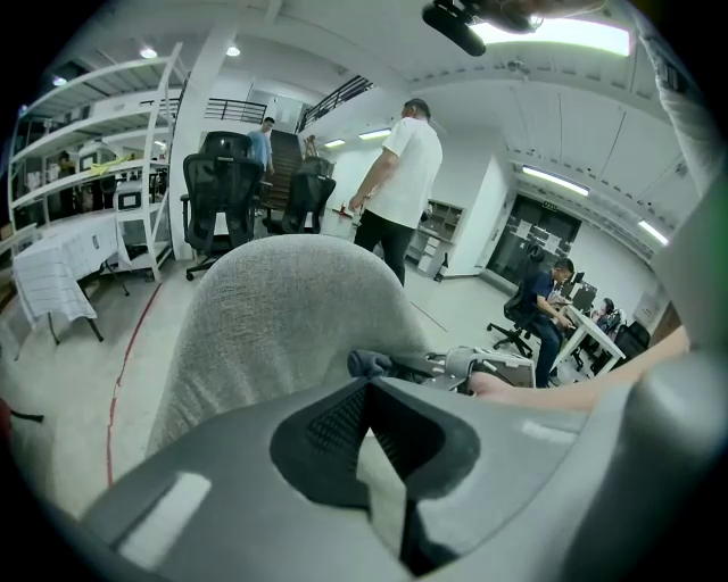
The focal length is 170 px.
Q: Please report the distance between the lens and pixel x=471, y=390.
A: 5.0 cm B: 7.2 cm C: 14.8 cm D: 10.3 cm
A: C: 14.8 cm
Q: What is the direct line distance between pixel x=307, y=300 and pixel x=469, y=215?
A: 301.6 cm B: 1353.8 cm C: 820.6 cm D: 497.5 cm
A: A: 301.6 cm
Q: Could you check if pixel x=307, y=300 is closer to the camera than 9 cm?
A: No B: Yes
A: A: No
